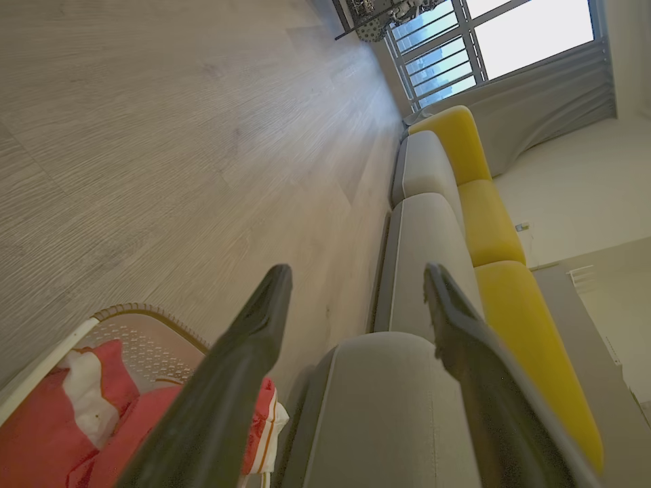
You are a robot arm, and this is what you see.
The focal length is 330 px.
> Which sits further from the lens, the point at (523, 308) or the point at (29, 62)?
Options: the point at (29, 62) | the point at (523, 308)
the point at (523, 308)
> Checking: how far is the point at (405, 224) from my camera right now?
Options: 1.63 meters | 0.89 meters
1.63 meters
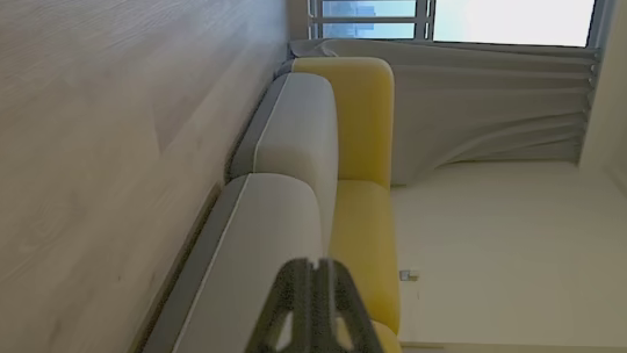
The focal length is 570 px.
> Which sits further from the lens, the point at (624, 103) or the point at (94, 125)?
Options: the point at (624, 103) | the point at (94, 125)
the point at (624, 103)
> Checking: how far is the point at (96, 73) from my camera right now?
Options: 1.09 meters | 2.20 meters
1.09 meters
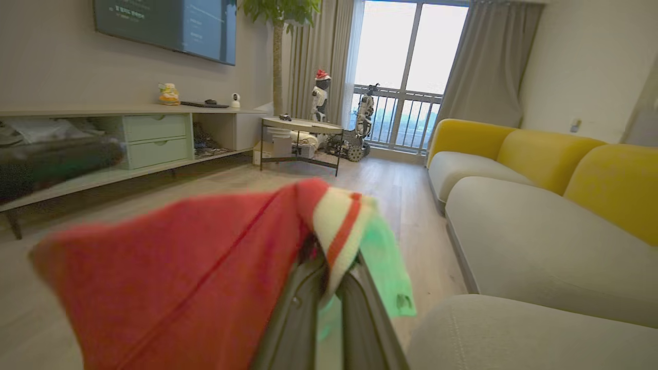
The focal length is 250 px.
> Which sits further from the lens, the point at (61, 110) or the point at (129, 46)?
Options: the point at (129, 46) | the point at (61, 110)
the point at (129, 46)
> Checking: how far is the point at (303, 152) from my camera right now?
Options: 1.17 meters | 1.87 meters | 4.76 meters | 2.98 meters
2.98 meters
